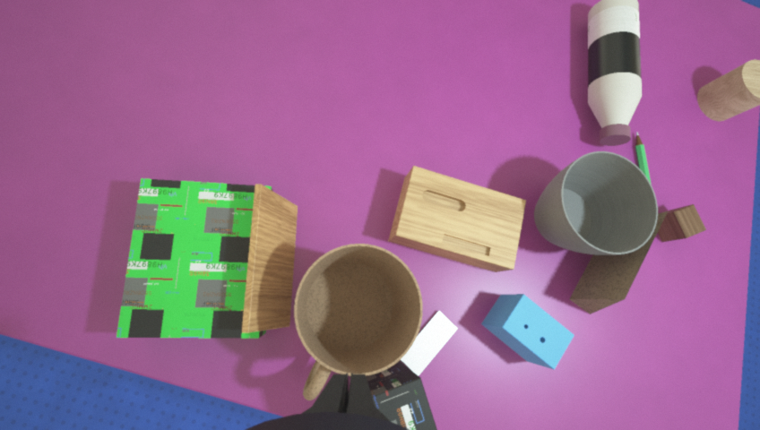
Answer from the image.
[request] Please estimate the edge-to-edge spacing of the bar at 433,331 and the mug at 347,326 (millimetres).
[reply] 26
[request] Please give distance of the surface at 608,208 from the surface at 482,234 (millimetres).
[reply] 154
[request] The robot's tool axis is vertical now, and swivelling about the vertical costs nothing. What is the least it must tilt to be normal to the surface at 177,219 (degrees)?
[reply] 0
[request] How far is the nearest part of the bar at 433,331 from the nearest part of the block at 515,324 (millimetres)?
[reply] 27
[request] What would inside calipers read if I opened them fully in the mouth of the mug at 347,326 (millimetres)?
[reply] 91
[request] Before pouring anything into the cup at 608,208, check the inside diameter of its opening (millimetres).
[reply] 96
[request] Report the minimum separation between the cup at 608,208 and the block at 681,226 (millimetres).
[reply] 71
